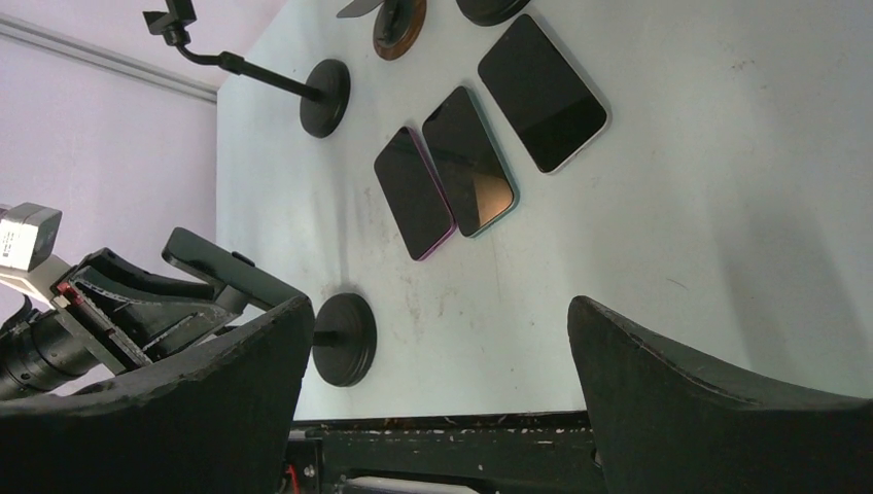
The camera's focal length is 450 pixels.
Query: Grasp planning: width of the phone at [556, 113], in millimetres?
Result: 66
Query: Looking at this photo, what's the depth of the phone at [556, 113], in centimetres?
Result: 36.9
